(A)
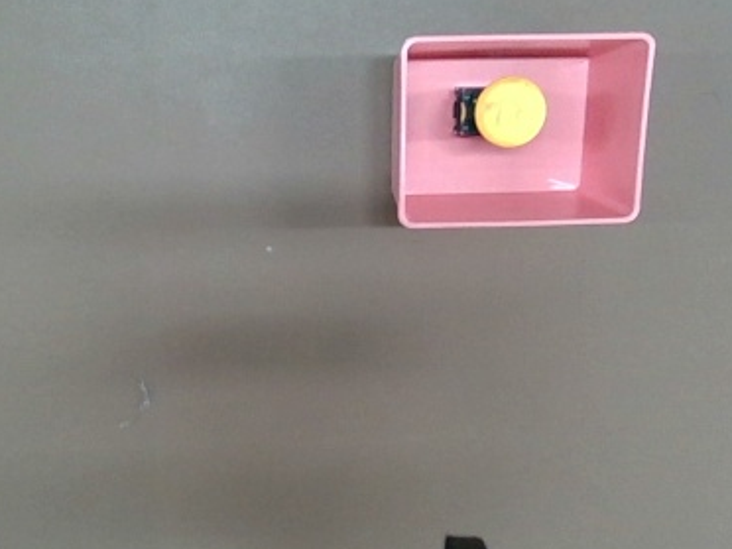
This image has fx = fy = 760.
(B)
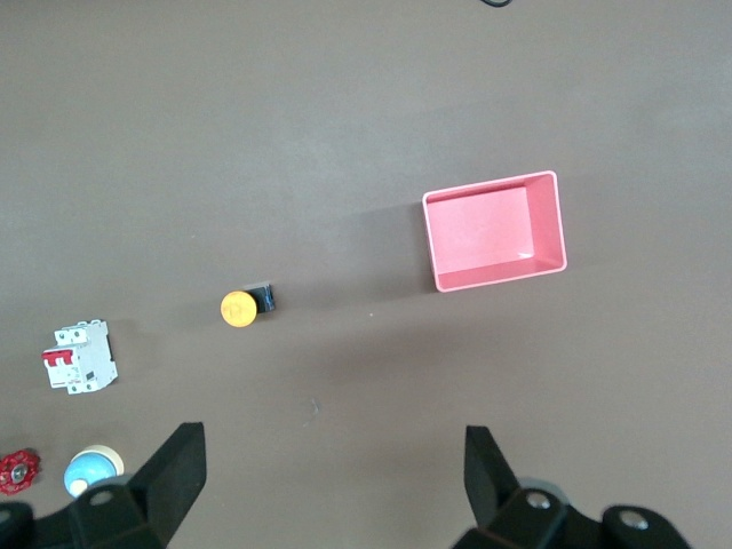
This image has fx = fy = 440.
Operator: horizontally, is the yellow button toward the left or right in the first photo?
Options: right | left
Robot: right
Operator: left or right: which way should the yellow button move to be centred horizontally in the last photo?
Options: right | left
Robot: right
